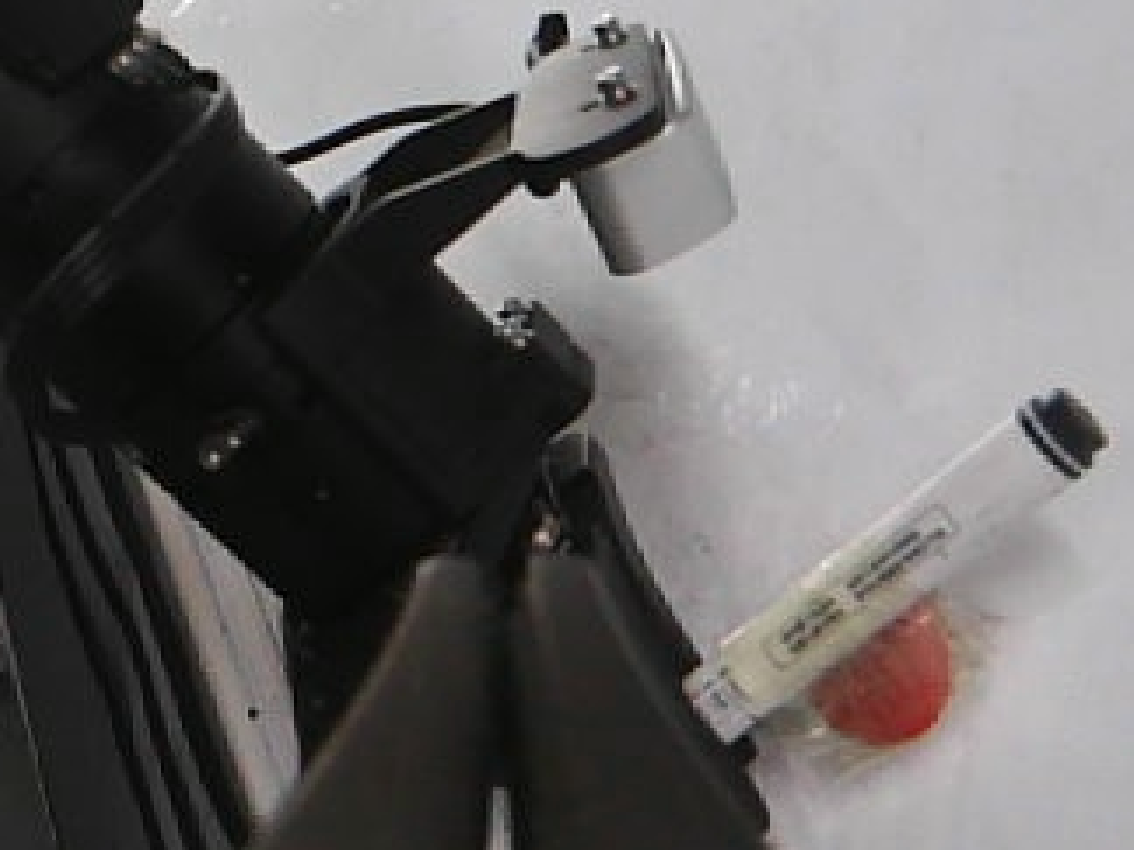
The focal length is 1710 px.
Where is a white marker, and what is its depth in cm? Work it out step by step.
Location: (1044, 445)
Opposite edges: (701, 714), (1087, 412)
Apparent size = sqrt((1087 - 701)^2 + (714 - 412)^2) = 490 px
True size: about 9.4 cm
Depth = focal length * true size / apparent size = 1710 * 9.4 / 490 = 32.8 cm
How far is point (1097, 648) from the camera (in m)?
0.310
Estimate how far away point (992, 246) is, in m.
0.358
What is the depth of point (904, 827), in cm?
31.5
